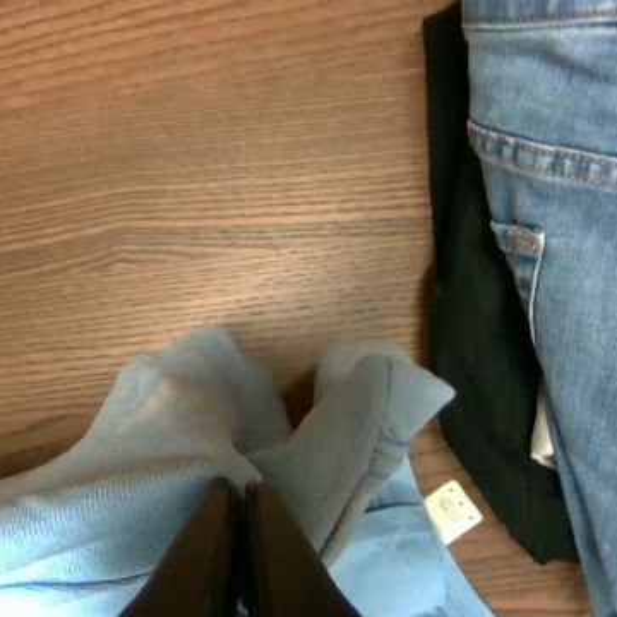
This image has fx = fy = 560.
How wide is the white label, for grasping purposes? Approx. 2.3 cm
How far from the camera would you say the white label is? Approx. 29.4 cm
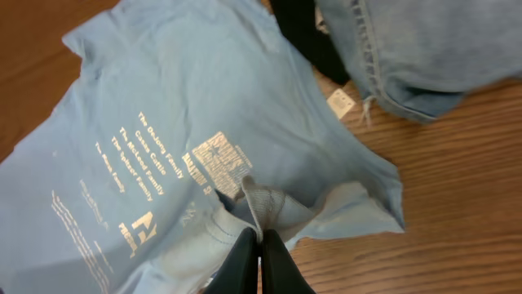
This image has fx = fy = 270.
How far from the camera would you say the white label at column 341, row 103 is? Approx. 29.9 cm
